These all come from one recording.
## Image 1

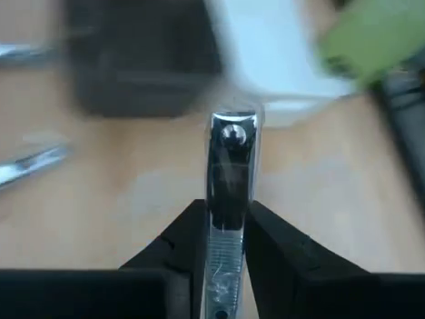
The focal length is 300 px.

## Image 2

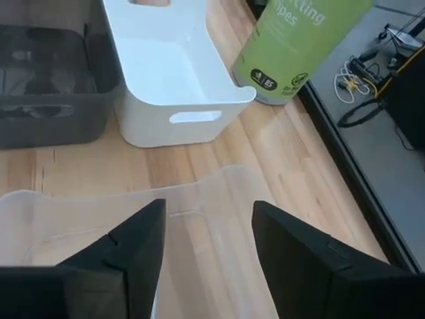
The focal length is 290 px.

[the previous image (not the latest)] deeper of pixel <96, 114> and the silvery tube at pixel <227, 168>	Pixel <96, 114>.
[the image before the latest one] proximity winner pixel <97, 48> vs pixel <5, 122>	Pixel <5, 122>.
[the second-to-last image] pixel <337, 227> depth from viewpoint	339 millimeters.
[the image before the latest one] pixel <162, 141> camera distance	291 millimeters.
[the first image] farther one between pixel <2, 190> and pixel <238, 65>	Pixel <238, 65>.
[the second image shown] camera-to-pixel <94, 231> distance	247 millimeters.
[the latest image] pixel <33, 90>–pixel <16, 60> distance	46 millimeters.
